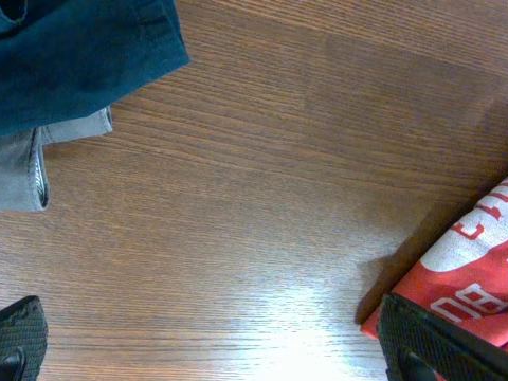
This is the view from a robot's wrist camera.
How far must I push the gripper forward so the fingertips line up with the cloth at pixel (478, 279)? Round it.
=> about 0.14 m
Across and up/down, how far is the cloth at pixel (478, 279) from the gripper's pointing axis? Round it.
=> 0.21 m to the right, then 0.11 m down
